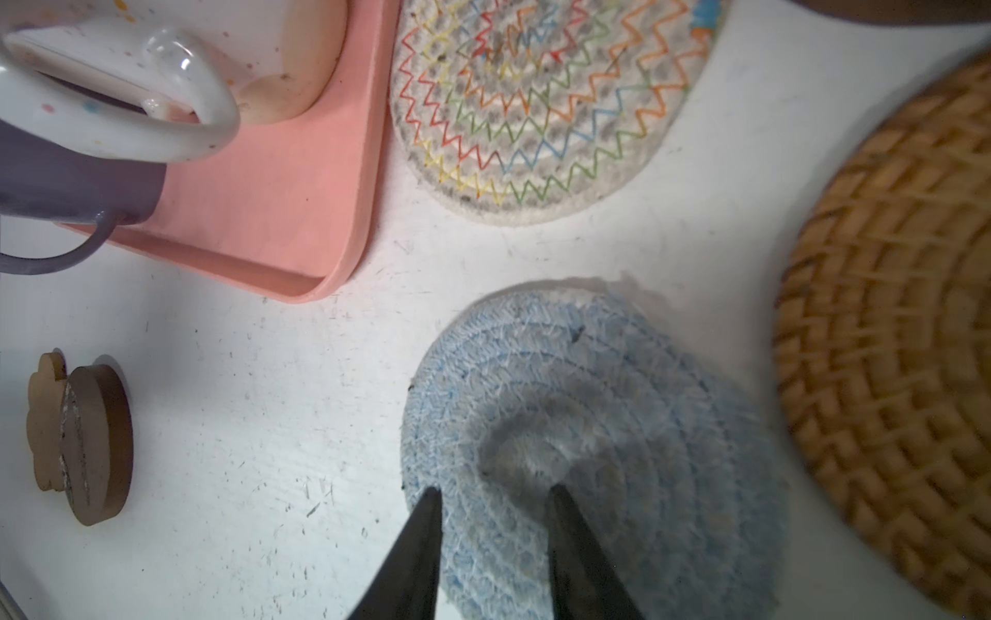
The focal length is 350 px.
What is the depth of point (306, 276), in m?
0.15
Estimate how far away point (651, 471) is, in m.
0.09
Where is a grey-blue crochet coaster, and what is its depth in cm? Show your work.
Location: (589, 375)
Edge pixels: (400, 450), (777, 450)
Size in the image = 777 - 400 = 377 px
Actual size ≈ 11.0 cm
Depth = focal length * actual size / size in the image = 350 * 11.0 / 377 = 10.2 cm
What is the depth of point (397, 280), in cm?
13.3
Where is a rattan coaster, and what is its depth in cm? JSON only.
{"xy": [901, 321], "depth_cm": 6.7}
